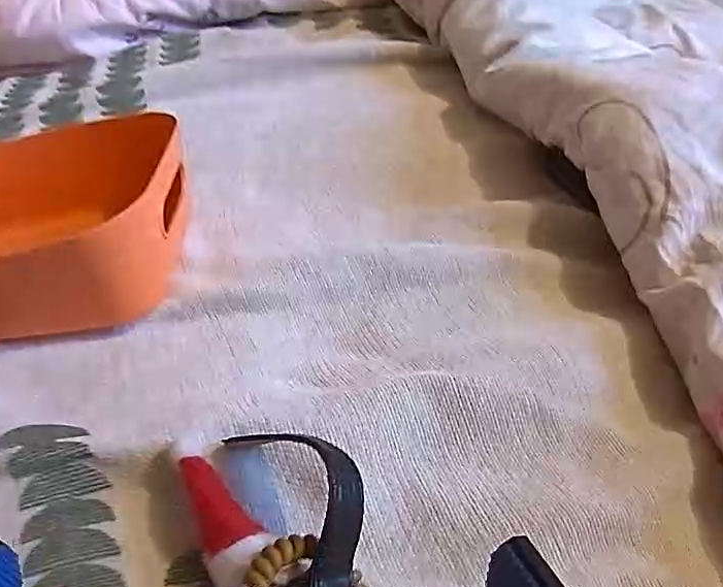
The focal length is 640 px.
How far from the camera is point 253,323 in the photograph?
1.057ft

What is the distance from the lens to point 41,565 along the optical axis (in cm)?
21.7

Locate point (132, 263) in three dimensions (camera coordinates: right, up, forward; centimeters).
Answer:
(-11.2, 1.6, 30.1)

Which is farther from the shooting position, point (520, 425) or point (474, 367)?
point (474, 367)

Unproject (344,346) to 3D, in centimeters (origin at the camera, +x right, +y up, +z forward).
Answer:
(-0.8, -2.5, 31.0)

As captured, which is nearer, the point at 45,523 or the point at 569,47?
the point at 45,523

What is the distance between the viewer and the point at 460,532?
0.23m

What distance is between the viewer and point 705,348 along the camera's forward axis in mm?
269

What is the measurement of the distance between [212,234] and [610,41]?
391 mm

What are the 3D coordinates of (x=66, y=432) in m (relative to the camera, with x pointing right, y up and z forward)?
(-0.128, -0.060, 0.254)

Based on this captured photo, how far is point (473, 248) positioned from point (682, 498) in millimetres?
181

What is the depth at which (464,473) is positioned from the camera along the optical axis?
0.26m

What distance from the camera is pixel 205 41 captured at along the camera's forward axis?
662 mm

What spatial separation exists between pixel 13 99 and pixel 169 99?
0.20 m

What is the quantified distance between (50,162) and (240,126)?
172mm

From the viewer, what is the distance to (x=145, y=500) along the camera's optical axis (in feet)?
0.78

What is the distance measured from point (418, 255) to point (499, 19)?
316 millimetres

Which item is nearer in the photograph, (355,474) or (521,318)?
(355,474)

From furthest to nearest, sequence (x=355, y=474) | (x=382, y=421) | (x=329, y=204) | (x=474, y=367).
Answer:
1. (x=329, y=204)
2. (x=474, y=367)
3. (x=382, y=421)
4. (x=355, y=474)

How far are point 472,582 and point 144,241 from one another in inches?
8.53

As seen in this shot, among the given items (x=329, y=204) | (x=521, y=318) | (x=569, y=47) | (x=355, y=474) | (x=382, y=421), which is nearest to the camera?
(x=355, y=474)

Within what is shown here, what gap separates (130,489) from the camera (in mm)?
242

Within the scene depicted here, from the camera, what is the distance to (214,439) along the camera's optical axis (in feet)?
0.83
